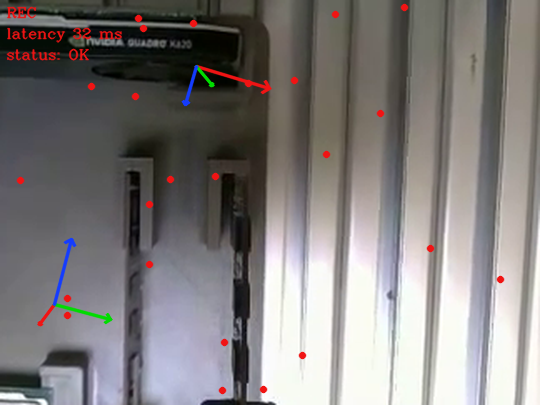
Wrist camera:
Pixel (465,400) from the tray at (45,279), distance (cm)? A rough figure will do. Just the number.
19

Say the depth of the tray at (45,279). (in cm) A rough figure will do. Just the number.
26

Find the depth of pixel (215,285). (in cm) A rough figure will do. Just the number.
27

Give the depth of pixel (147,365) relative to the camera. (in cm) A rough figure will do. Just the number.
27

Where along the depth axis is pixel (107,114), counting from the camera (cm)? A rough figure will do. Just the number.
26

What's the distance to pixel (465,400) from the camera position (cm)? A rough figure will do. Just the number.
29

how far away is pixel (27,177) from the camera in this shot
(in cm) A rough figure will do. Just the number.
26

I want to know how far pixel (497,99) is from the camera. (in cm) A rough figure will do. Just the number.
29

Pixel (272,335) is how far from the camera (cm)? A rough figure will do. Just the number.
28

